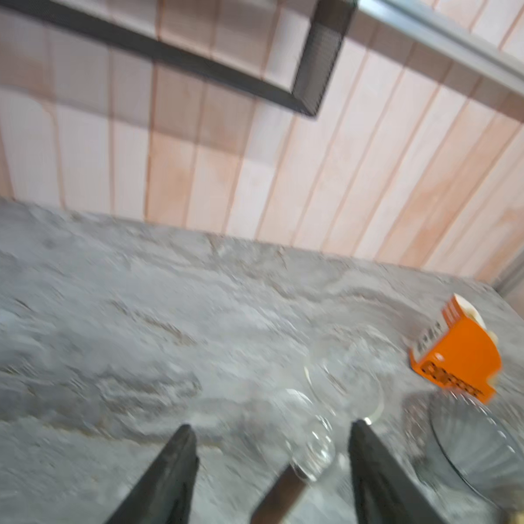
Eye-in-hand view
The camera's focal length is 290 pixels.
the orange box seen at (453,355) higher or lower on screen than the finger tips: Higher.
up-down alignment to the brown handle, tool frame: Down: 15.0 centimetres.
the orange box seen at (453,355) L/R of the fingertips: Right.
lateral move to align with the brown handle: Right: 0.9 centimetres.
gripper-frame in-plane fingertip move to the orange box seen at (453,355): Right: 26.7 centimetres, then down: 20.8 centimetres.
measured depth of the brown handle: 21.7 centimetres.
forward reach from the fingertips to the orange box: 26.5 centimetres.
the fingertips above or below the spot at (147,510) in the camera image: Above.
